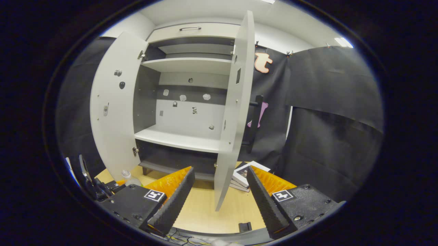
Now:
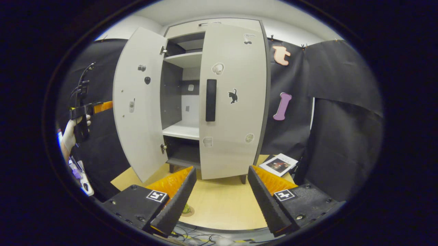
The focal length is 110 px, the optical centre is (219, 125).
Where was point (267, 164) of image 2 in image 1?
[238, 171]
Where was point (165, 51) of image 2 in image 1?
[143, 55]
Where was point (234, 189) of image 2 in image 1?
[204, 193]
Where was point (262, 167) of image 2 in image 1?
[233, 174]
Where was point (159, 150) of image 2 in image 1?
[131, 153]
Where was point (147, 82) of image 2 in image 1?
[121, 87]
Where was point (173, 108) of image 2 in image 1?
[147, 112]
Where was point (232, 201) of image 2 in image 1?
[201, 206]
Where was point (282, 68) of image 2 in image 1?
[261, 75]
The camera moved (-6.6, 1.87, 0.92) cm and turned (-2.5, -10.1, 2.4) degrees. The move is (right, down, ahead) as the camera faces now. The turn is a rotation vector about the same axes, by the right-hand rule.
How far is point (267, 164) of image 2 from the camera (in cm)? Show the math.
Same point in image 1: (238, 171)
Lens distortion: too large to triangulate
Depth ≈ 63.6 cm
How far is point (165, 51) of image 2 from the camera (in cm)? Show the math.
Same point in image 1: (143, 55)
Lens distortion: too large to triangulate
Depth ≈ 37.3 cm
